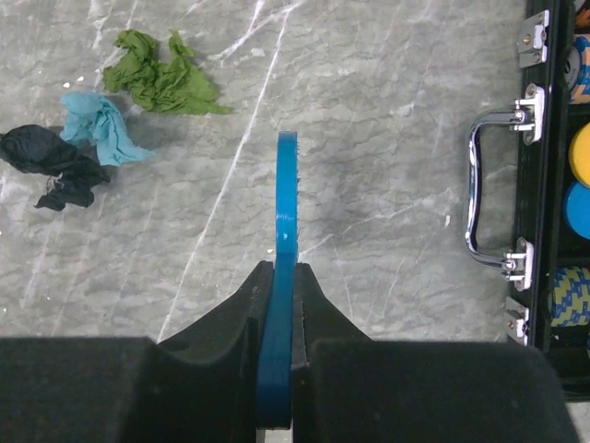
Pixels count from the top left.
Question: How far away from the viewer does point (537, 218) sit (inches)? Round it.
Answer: ~10 in

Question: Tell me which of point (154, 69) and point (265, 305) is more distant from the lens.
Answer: Point (154, 69)

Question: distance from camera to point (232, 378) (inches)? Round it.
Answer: ~3 in

